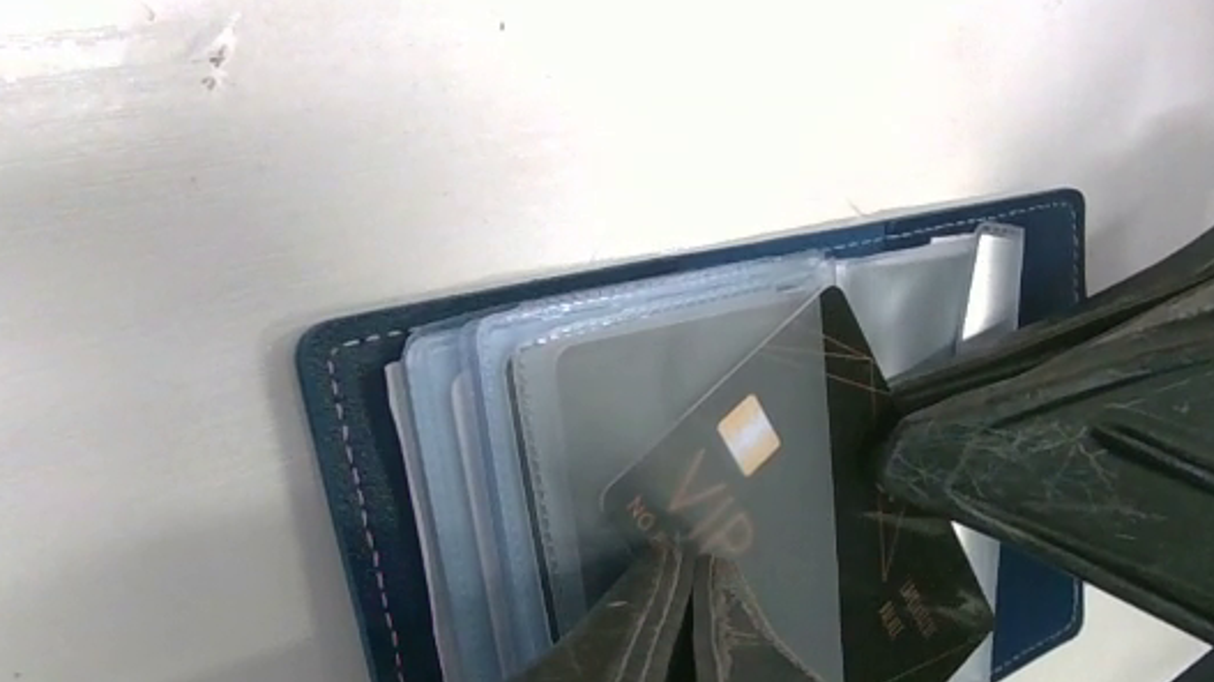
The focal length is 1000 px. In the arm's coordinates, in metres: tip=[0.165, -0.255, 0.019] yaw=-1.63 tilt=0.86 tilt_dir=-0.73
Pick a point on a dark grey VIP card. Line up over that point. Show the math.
Dark grey VIP card: at (752, 482)
Spot straight below the gripper: (632, 539)
Offset right in the image ≈ 0.014 m
Offset up in the image ≈ 0.010 m
Image right, in the arm's axes = (cos(yaw), sin(yaw)) = (cos(-1.63), sin(-1.63)) = (-0.059, -0.998)
Image up, in the arm's axes = (-sin(yaw), cos(yaw)) = (0.998, -0.059)
Move = offset right × image right + offset up × image up = 0.014 × (-0.059, -0.998) + 0.010 × (0.998, -0.059) = (0.009, -0.015) m
New position = tip + move = (0.165, -0.255) + (0.009, -0.015) = (0.174, -0.270) m
Length of the move = √(0.009² + (-0.015)²) = 0.017 m
Lined up before the move (within 0.02 m)? 0.017 < 0.02, so yes
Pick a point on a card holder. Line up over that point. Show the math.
Card holder: at (344, 355)
Spot straight below the gripper: (632, 539)
Offset right in the image ≈ -0.044 m
Offset up in the image ≈ 0.034 m
Image right, in the arm's axes = (cos(yaw), sin(yaw)) = (cos(-1.63), sin(-1.63)) = (-0.059, -0.998)
Image up, in the arm's axes = (-sin(yaw), cos(yaw)) = (0.998, -0.059)
Move = offset right × image right + offset up × image up = -0.044 × (-0.059, -0.998) + 0.034 × (0.998, -0.059) = (0.037, 0.042) m
New position = tip + move = (0.165, -0.255) + (0.037, 0.042) = (0.202, -0.213) m
Length of the move = √(0.037² + 0.042²) = 0.056 m
Lined up before the move (within 0.02 m)? 0.056 ≥ 0.02, so no
